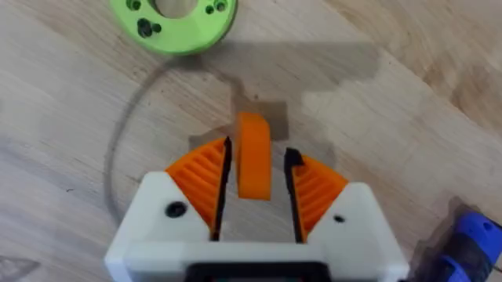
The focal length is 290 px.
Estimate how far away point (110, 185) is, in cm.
24.7
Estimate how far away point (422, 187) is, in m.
0.28
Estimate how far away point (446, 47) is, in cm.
24.9
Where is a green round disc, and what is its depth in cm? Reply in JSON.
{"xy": [173, 36], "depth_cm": 20.6}
